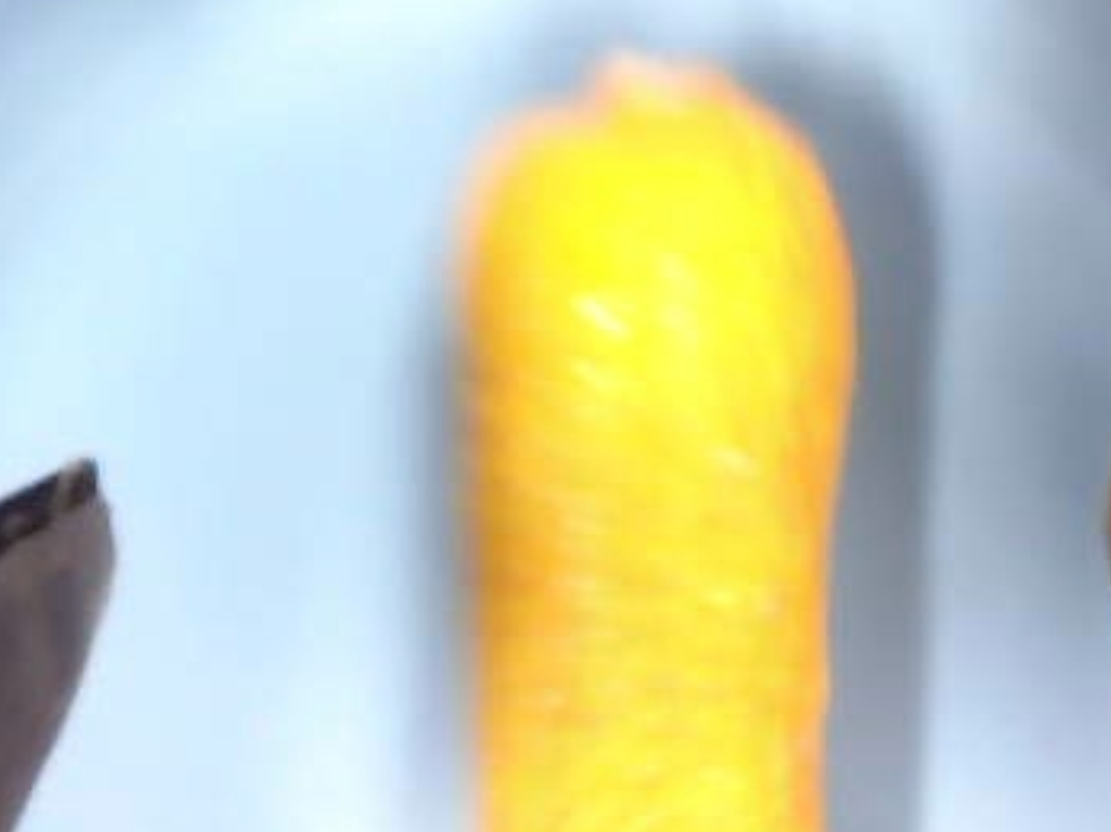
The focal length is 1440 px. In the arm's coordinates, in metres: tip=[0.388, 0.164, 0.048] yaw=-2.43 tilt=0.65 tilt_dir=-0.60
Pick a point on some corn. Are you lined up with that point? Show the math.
Corn: pixel (651, 580)
Going straight down, the gripper lands at: (619, 500)
Gap right in the picture ≈ 0.003 m
Gap up in the picture ≈ -0.007 m
Picture right, in the arm's axes = (cos(yaw), sin(yaw)) = (cos(-2.43), sin(-2.43)) = (-0.757, -0.653)
Picture up, in the arm's axes = (-sin(yaw), cos(yaw)) = (0.653, -0.757)
Move = gap right × picture right + gap up × picture up = 0.003 × (-0.757, -0.653) + (-0.007) × (0.653, -0.757) = (-0.007, 0.003) m
Target = tip + move = (0.388, 0.164) + (-0.007, 0.003) = (0.381, 0.167) m
Distance to move = √((-0.007)² + 0.003²) = 0.008 m
Lined up (within 0.02 m)? 0.008 < 0.02, so yes
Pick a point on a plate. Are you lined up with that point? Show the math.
Plate: pixel (145, 193)
Going straight down, the gripper lands at: (619, 500)
Gap right in the picture ≈ -0.065 m
Gap up in the picture ≈ 0.040 m
Picture right, in the arm's axes = (cos(yaw), sin(yaw)) = (cos(-2.43), sin(-2.43)) = (-0.757, -0.653)
Picture up, in the arm's axes = (-sin(yaw), cos(yaw)) = (0.653, -0.757)
Move = gap right × picture right + gap up × picture up = -0.065 × (-0.757, -0.653) + 0.040 × (0.653, -0.757) = (0.075, 0.012) m
Target = tip + move = (0.388, 0.164) + (0.075, 0.012) = (0.463, 0.176) m
Distance to move = √(0.075² + 0.012²) = 0.076 m
Lined up (within 0.02 m)? 0.076 ≥ 0.02, so no
